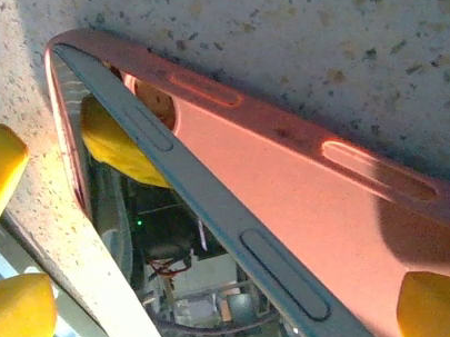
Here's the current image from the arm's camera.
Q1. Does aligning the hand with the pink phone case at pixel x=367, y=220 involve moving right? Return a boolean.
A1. true

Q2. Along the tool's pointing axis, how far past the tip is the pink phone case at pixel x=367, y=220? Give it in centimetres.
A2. Looks like 0.8 cm.

